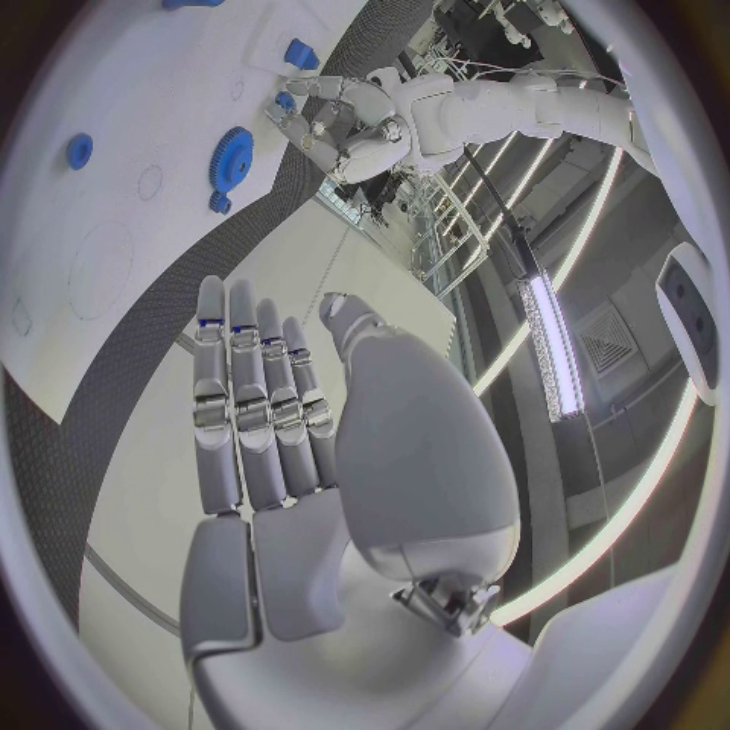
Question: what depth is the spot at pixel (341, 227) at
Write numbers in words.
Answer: ninety-seven centimetres

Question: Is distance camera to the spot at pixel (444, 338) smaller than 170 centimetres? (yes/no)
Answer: yes

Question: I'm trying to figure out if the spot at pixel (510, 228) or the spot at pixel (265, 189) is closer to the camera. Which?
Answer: the spot at pixel (265, 189)

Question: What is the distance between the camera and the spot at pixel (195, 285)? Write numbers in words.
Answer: twenty-three centimetres

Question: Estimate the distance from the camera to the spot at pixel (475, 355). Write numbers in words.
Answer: two hundred three centimetres

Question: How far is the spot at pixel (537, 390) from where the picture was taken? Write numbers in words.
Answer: one hundred forty-one centimetres

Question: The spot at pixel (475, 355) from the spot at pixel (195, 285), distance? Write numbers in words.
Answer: two hundred thirty-five centimetres

